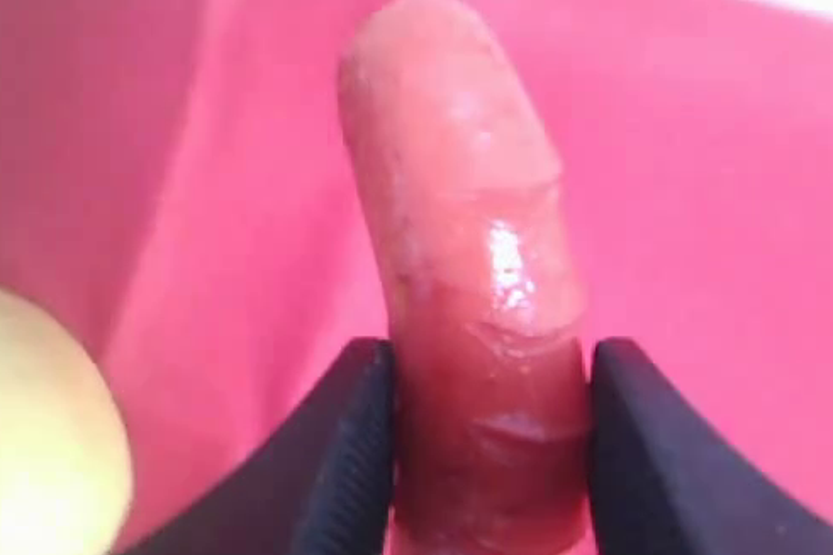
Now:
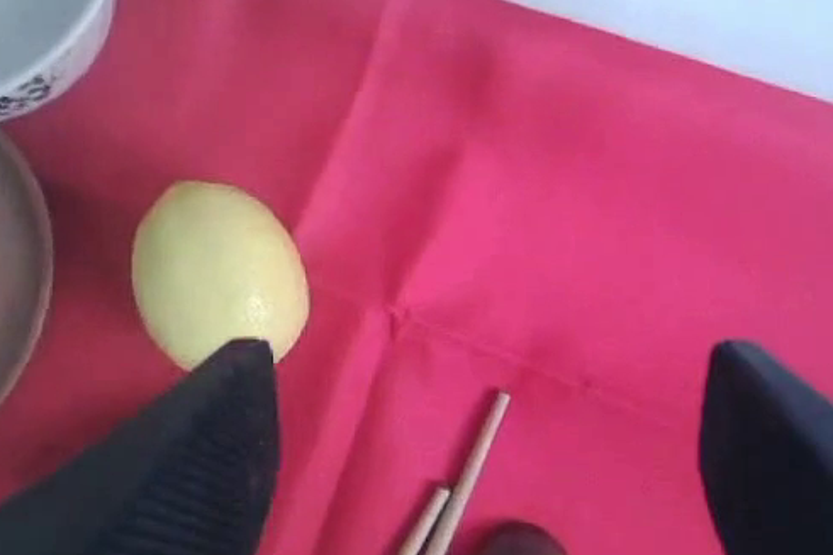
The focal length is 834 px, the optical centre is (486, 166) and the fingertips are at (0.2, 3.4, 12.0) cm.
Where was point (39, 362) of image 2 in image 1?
out of view
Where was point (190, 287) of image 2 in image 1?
out of view
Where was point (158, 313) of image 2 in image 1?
out of view
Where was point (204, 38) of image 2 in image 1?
out of view
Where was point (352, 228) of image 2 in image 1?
[191, 344]
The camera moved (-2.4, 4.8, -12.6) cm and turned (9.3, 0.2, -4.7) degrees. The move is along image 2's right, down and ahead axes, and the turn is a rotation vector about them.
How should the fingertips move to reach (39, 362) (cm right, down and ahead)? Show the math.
Match in image 1: out of view, so can't triangulate
Depth by eye ≈ 32.2 cm
Right of the camera ≈ -17.0 cm
Down from the camera ≈ 7.5 cm
From the fingertips = (right, down, depth) − fingertips = (-17.0, 7.5, 32.2) − (0.2, 3.4, 12.0) = (-17.2, 4.1, 20.2) cm
Between the fingers? no
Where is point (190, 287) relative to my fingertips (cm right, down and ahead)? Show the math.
Match in image 1: out of view, so can't triangulate
Depth by eye ≈ 27.5 cm
Right of the camera = (x − centre x) × depth / focal length = (190 − 486) × 27.5 / 834 = -9.8 cm
Down from the camera = (y − centre y) × depth / focal length = (287 − 166) × 27.5 / 834 = 4.0 cm
From the fingertips = (right, down, depth) − fingertips = (-9.8, 4.0, 27.5) − (0.2, 3.4, 12.0) = (-10.0, 0.6, 15.5) cm
Between the fingers? no
